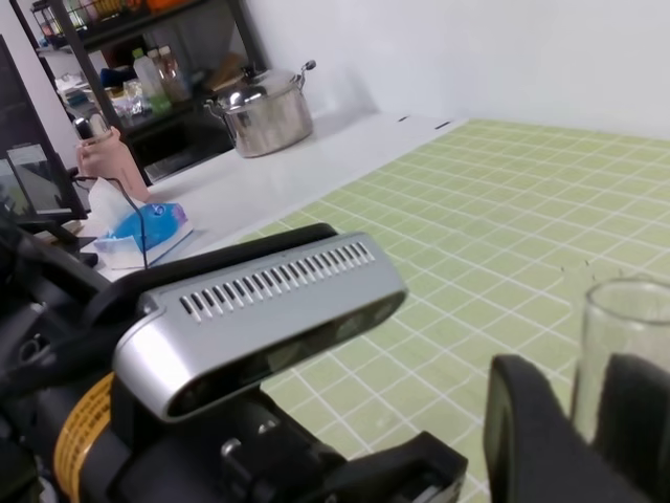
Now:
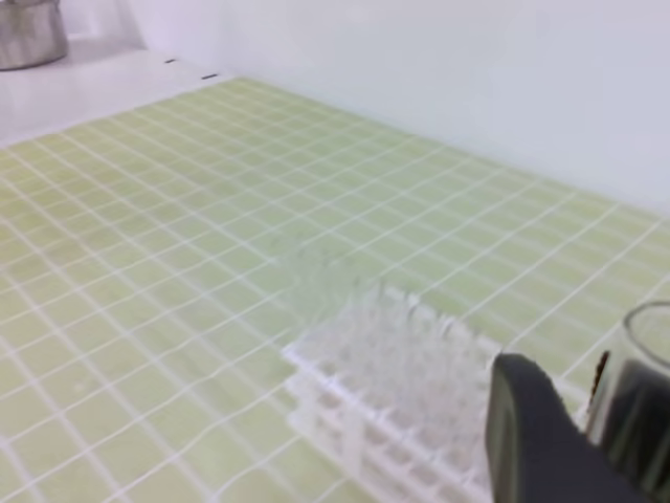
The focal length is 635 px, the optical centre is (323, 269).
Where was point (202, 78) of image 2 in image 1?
[436, 128]
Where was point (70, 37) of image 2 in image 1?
[313, 115]
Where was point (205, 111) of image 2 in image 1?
[445, 158]
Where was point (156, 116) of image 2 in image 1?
[400, 171]
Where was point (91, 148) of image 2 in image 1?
[349, 209]
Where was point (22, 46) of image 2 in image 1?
[277, 131]
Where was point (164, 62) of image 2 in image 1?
[398, 120]
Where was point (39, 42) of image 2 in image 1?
[289, 125]
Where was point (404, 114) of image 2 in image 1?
[663, 123]
